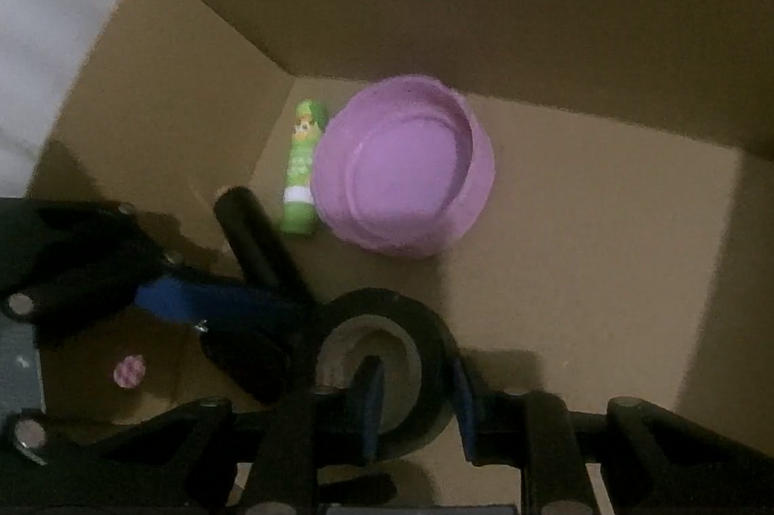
Any idea how wide the black cylinder is? In centimeters, please. Reply in plain English. The true width of the black cylinder is 2.2 cm.
How far back from the lens is the purple bowl? In centimeters, please. Reply in plain English. Along the camera's viewing axis, the purple bowl is 19.5 cm out.
In the actual world, the black cylinder near (257, 235) is how far from the green tube near (302, 162)? In centimeters, please. Reply in plain English. The segment joining the black cylinder and the green tube has a length of 3.8 cm.
